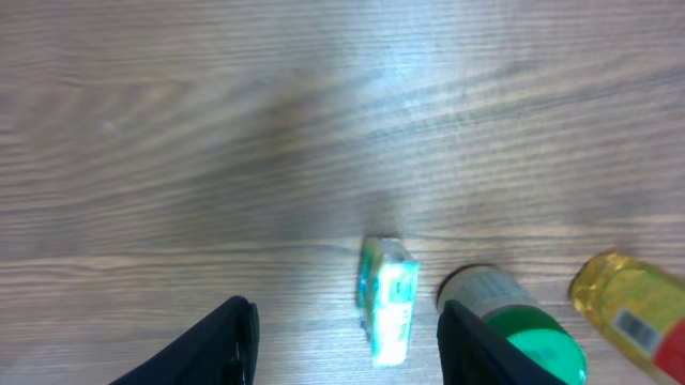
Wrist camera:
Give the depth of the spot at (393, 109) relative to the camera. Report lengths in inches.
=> 9.7 in
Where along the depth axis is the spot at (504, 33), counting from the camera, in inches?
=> 9.3 in
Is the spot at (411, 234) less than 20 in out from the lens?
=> yes
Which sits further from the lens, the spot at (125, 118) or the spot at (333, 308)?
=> the spot at (333, 308)
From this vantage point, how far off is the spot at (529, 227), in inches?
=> 10.7 in
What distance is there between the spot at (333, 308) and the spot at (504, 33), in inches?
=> 9.5 in
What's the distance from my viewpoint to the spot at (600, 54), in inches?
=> 9.5 in
